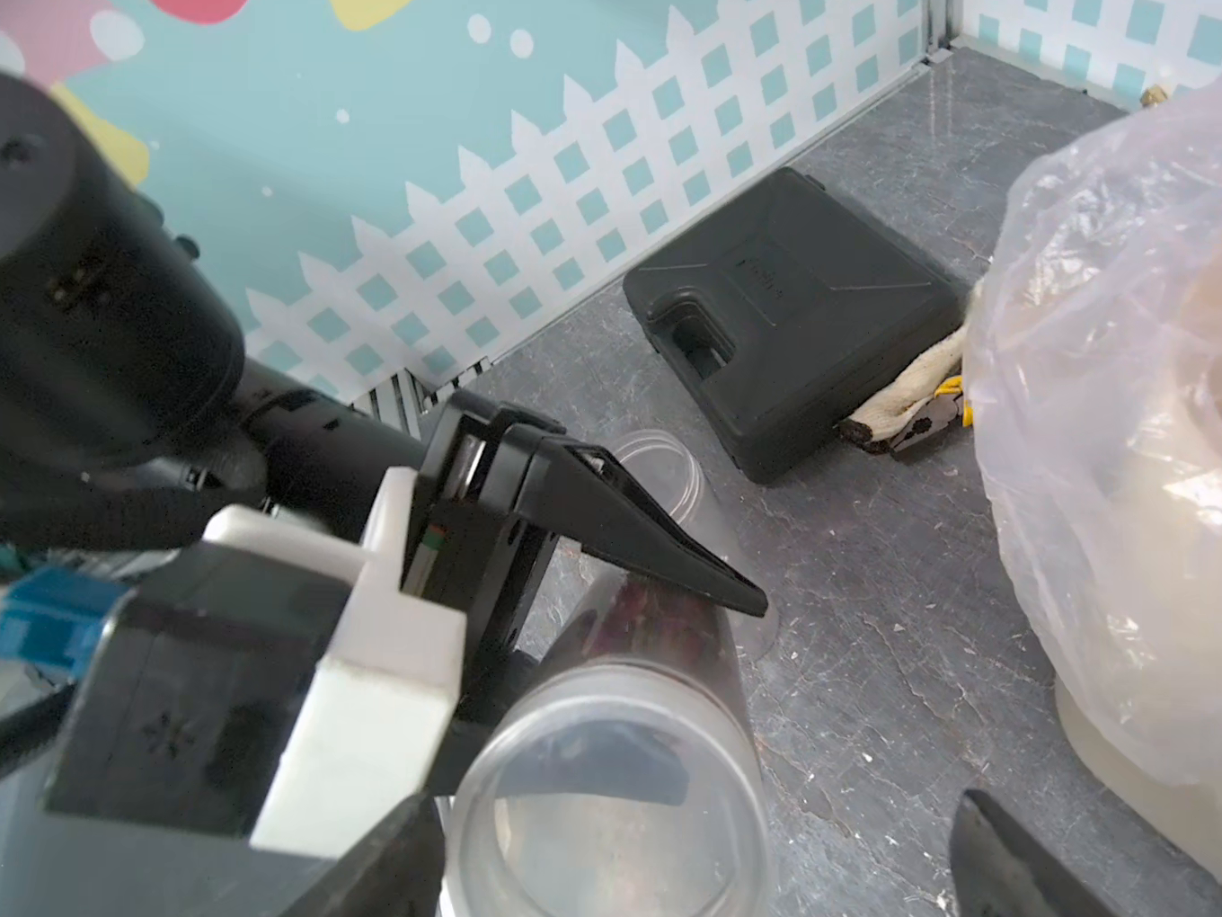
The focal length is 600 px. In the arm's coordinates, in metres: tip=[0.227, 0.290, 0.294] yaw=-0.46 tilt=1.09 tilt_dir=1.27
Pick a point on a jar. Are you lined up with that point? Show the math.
Jar: pixel (642, 697)
Going straight down, the gripper lands at: (711, 847)
Error right in the picture ≈ -0.007 m
Error up in the picture ≈ 0.019 m
Picture right, in the arm's axes = (cos(yaw), sin(yaw)) = (cos(-0.46), sin(-0.46)) = (0.896, -0.444)
Picture up, in the arm's axes = (-sin(yaw), cos(yaw)) = (0.444, 0.896)
Move = error right · picture right + error up · picture up = -0.007 · (0.896, -0.444) + 0.019 · (0.444, 0.896) = (0.002, 0.020) m
New position = tip + move = (0.227, 0.290) + (0.002, 0.020) = (0.229, 0.310) m
Distance to move = √(0.002² + 0.020²) = 0.02010 m
Lined up (within 0.02 m)? 0.02010 ≥ 0.02, so no
